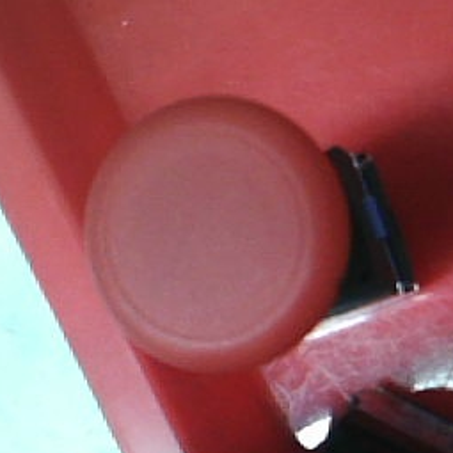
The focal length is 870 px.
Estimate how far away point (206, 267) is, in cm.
12.1
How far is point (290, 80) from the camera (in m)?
0.197
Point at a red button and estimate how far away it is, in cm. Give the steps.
Location: (217, 219)
Opposite edges: (149, 115), (286, 346)
Apparent span = √((286 - 149)² + (346 - 115)²) = 269 px
True span ≈ 3.8 cm
Distance from the camera = focal length × true span / apparent span = 870 × 3.8 / 269 = 12.3 cm
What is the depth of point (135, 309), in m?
0.125
